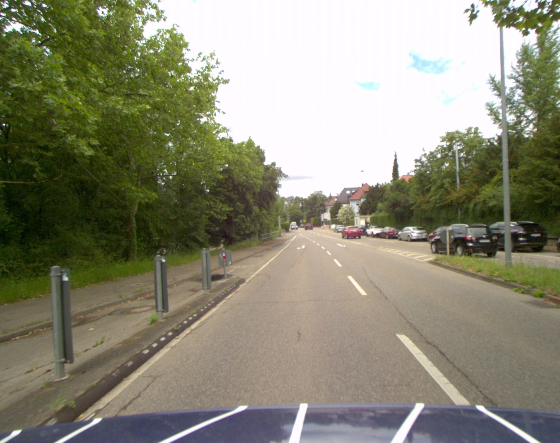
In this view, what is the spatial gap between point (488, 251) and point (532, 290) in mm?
7394

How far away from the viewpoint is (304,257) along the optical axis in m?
20.0

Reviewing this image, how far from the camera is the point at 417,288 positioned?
28.6 ft

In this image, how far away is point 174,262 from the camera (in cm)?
1673

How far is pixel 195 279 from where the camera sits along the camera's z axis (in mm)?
12932

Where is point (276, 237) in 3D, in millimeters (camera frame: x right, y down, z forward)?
(-325, 2536, 50853)

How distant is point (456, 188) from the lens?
2898 centimetres

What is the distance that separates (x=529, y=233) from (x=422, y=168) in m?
18.9

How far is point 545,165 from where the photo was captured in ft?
58.8

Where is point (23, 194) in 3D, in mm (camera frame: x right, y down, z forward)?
(-10786, -1115, 15553)

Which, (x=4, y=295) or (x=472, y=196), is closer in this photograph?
(x=4, y=295)

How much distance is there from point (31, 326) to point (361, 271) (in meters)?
9.60

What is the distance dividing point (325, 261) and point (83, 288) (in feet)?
32.6

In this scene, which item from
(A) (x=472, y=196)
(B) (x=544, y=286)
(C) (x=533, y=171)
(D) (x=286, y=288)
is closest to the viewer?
(B) (x=544, y=286)

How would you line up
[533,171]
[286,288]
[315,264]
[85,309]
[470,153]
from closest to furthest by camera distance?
1. [85,309]
2. [286,288]
3. [315,264]
4. [533,171]
5. [470,153]

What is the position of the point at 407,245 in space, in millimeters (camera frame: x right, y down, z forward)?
(9635, 1843, 24860)

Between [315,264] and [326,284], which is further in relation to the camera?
[315,264]

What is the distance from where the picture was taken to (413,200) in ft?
114

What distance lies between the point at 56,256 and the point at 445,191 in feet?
91.7

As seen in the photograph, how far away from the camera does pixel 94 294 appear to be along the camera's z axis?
10.1 meters

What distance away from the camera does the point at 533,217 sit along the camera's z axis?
790 inches

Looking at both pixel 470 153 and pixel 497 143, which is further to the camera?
pixel 470 153

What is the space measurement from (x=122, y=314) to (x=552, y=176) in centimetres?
2154
